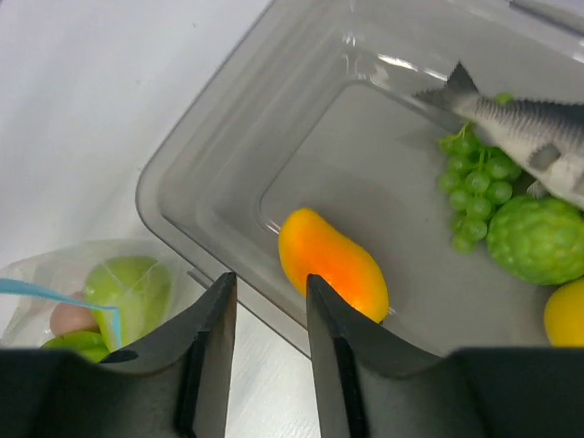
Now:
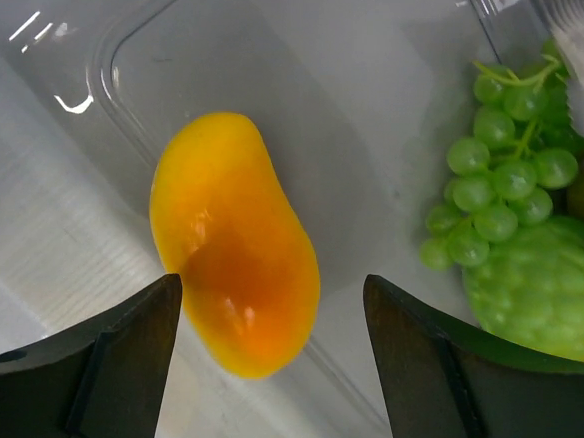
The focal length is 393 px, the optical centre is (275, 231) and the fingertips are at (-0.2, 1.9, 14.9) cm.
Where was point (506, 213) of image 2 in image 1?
[479, 200]
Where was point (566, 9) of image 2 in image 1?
[455, 99]
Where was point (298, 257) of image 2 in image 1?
[362, 265]
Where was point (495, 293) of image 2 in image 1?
[499, 246]
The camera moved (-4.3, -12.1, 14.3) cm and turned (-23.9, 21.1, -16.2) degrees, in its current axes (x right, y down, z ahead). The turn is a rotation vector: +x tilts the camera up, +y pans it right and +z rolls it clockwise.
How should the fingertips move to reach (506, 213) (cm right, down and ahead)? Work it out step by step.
Same point in image 1: (479, 200)
Lens distortion: small
Corrected for the turn = (479, 200) rotated by (23.9, -21.1, 16.2) degrees = (353, 74)
Disparity in x = 353 - 506 = -153 px
Pixels from centre = 353 - 275 = 78 px
Depth = (focal length × move right - pixels from centre × move ahead) / disparity = (393 × (-4.3) - 78 × 14.3) / (-153) = (-1689.9 - 1115.4) / (-153) = -2805.3 / (-153) = 18.3 cm
Right of the camera ≈ 10.9 cm
Down from the camera ≈ -0.8 cm
From the fingertips = (right, down, depth) - fingertips = (10.9, -0.8, 18.3) - (-0.2, 1.9, 14.9) = (11.1, -2.7, 3.4) cm
Between the fingers? no
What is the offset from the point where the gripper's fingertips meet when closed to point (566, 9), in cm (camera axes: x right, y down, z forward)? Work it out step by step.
Same point in image 1: (455, 99)
Lens distortion: small
Corrected for the turn = (455, 99) rotated by (23.9, -21.1, 16.2) degrees = (376, -46)
Disparity in x = 376 - 566 = -190 px
Pixels from centre = 376 - 275 = 101 px
Depth = (focal length × move right - pixels from centre × move ahead) / disparity = (393 × (-4.3) - 101 × 14.3) / (-190) = (-1689.9 - 1444.3) / (-190) = -3134.2 / (-190) = 16.5 cm
Right of the camera ≈ 12.4 cm
Down from the camera ≈ -9.4 cm
From the fingertips = (right, down, depth) - fingertips = (12.4, -9.4, 16.5) - (-0.2, 1.9, 14.9) = (12.6, -11.3, 1.6) cm
Between the fingers? no
